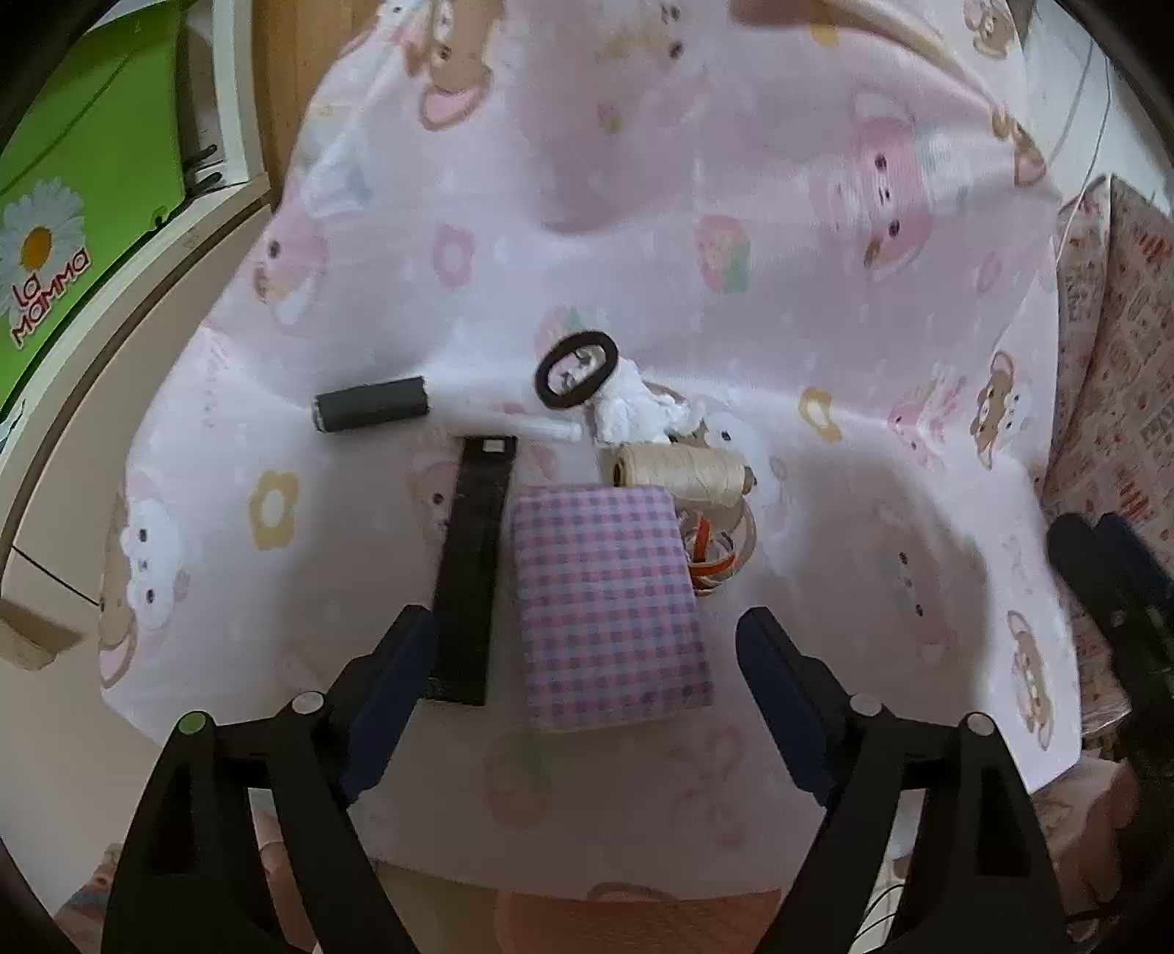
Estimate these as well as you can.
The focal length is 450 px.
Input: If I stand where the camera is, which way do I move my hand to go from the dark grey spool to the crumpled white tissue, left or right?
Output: right
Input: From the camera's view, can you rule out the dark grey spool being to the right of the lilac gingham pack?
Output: yes
